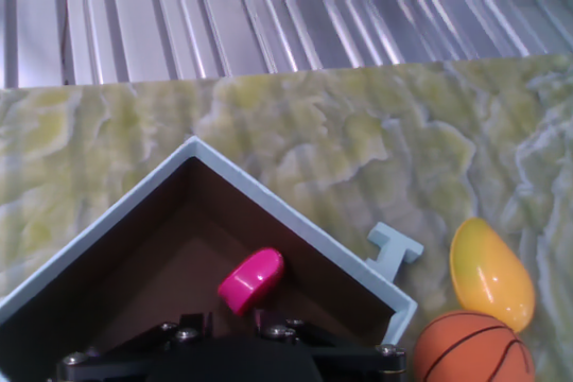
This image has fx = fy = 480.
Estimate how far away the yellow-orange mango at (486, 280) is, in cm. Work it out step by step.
Real span: about 4.8 cm
Edges: (460, 303), (516, 256)
Span in pixels = sqrt((516 - 460)^2 + (303 - 256)^2) = 73 px
Distance = focal length * real span / span in pixels = 480 * 4.8 / 73 = 31.6 cm
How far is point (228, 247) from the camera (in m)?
0.310
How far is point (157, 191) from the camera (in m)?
0.266
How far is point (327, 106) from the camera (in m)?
0.389
